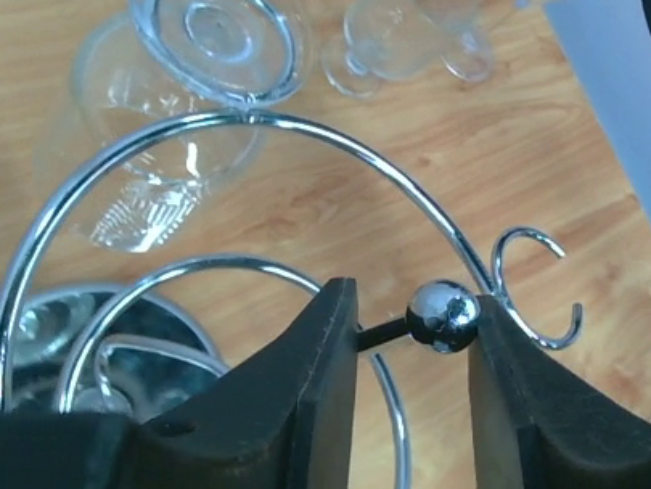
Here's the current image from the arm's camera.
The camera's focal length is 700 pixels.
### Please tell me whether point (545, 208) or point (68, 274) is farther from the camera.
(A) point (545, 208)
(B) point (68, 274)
A

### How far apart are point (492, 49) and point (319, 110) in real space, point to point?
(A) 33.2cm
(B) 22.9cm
B

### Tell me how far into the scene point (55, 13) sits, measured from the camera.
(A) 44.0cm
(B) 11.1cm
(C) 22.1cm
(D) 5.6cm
A

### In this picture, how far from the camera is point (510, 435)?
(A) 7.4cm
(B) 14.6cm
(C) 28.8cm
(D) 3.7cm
A

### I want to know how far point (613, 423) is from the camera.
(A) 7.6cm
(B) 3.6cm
A

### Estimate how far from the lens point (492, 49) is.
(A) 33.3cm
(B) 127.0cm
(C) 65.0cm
C

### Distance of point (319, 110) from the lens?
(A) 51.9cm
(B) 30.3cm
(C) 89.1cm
A

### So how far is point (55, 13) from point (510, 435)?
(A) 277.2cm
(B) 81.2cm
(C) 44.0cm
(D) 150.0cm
C

